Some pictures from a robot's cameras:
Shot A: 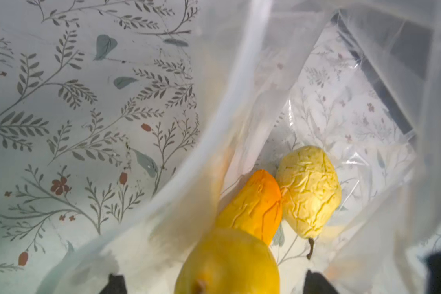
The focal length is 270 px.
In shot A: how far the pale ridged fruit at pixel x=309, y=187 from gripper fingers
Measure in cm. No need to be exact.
The fingertips are 18 cm from the pale ridged fruit at pixel x=309, y=187.
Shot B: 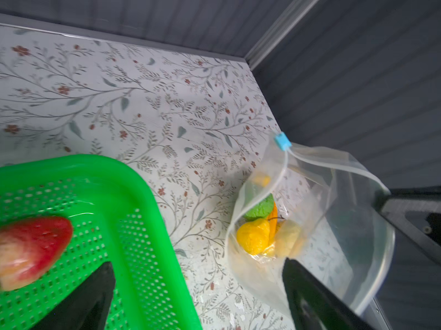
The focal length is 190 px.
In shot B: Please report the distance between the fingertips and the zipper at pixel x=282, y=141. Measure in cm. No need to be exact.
It measures 13 cm.
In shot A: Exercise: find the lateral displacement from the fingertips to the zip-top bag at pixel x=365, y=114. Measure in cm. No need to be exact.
24 cm right.
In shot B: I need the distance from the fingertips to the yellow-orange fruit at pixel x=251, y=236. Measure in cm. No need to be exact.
The gap is 25 cm.
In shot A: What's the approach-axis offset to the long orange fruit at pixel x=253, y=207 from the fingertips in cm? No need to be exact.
Approx. 12 cm.
